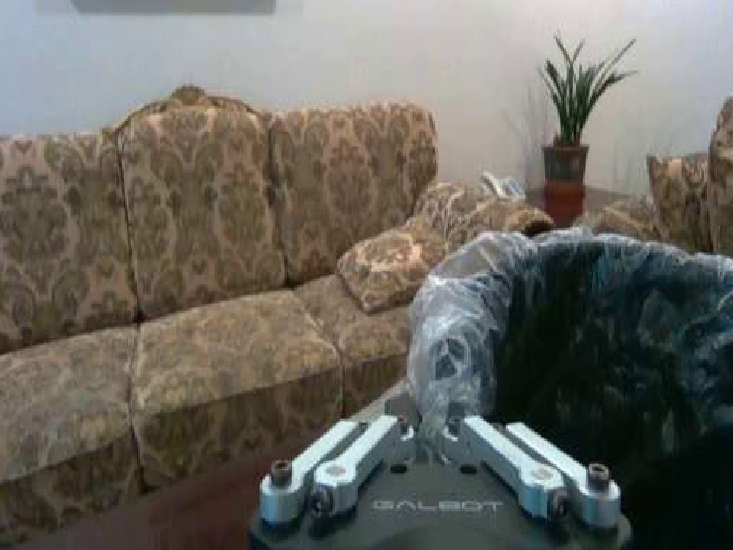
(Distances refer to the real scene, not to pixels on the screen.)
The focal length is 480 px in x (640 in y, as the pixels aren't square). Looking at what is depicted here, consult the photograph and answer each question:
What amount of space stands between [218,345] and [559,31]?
2400mm

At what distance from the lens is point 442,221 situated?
74.86 inches

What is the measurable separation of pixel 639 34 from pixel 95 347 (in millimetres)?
3098

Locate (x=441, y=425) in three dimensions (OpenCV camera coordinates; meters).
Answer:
(0.031, 0.046, 0.196)

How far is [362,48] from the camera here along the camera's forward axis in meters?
2.279

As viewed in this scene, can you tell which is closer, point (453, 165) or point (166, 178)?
point (166, 178)

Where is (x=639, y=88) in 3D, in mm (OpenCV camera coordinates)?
(1715, -884, 2838)

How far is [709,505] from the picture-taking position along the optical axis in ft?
0.842

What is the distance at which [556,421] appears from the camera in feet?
0.976

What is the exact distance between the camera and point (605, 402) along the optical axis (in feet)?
0.936

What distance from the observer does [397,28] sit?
2.327m

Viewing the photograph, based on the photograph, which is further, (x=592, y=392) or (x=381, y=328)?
(x=381, y=328)

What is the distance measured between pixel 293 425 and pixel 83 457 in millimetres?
508

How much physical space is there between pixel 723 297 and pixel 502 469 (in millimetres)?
187

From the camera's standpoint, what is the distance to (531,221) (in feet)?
4.759

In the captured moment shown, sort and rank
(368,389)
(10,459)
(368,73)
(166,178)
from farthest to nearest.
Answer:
(368,73), (166,178), (368,389), (10,459)

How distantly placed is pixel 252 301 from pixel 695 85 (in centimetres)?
253.2

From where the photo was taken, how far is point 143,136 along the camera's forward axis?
175.3 centimetres

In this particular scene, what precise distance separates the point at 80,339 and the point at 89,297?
11.6 centimetres

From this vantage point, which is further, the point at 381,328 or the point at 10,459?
the point at 381,328

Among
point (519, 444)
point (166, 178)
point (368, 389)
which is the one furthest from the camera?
point (166, 178)

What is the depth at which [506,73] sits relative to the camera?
8.664 ft

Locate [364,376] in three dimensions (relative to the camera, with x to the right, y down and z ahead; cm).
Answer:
(-0.8, 22.9, 145.7)
